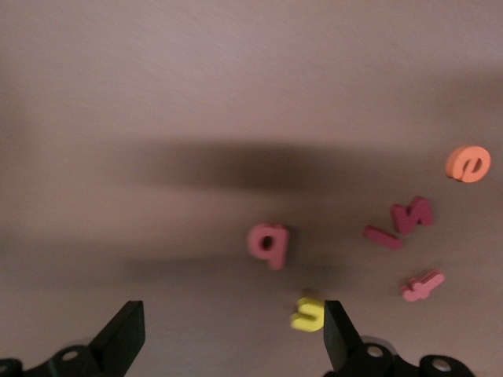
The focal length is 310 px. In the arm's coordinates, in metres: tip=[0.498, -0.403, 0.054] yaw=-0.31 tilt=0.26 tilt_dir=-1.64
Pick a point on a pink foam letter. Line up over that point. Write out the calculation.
Pink foam letter: at (268, 239)
Where the gripper would land: (234, 253)
Gap right in the image: about 0.025 m
Gap up in the image: about 0.011 m
Image right, in the arm's axes = (cos(yaw), sin(yaw)) = (cos(-0.31), sin(-0.31)) = (0.952, -0.305)
Image up, in the arm's axes = (-sin(yaw), cos(yaw)) = (0.305, 0.952)
Move = gap right * image right + gap up * image up = 0.025 * (0.952, -0.305) + 0.011 * (0.305, 0.952) = (0.027, 0.003) m
New position = tip + move = (0.498, -0.403) + (0.027, 0.003) = (0.525, -0.400) m
Length of the move = sqrt(0.027^2 + 0.003^2) = 0.027 m
Lined up to begin with (within 0.02 m)? 0.027 >= 0.02, so no
